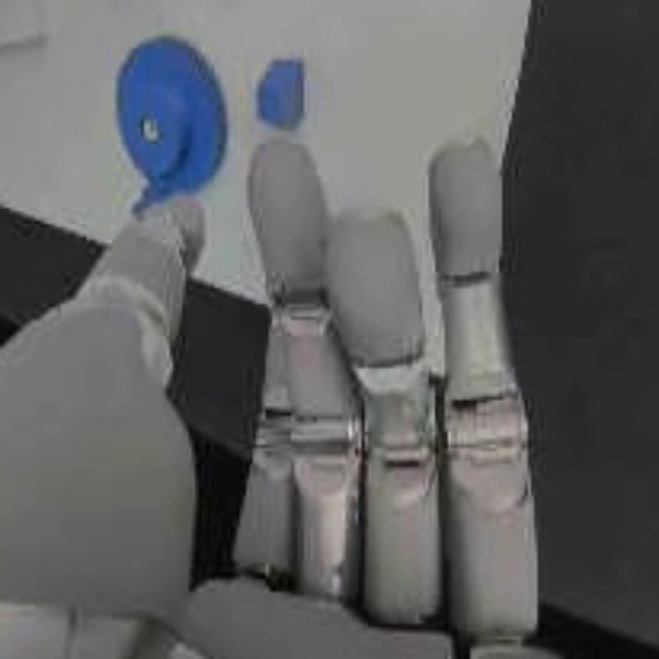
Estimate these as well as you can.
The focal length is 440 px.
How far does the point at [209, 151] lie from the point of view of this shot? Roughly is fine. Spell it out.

eighteen centimetres

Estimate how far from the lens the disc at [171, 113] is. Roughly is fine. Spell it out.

sixteen centimetres

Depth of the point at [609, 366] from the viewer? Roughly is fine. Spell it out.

nineteen centimetres

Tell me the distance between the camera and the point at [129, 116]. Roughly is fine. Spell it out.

seventeen centimetres

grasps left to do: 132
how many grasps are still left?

132 grasps left

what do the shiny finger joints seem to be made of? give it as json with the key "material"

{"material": "metal"}

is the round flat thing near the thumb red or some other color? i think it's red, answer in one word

blue

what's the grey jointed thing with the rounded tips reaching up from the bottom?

it's a robot hand.

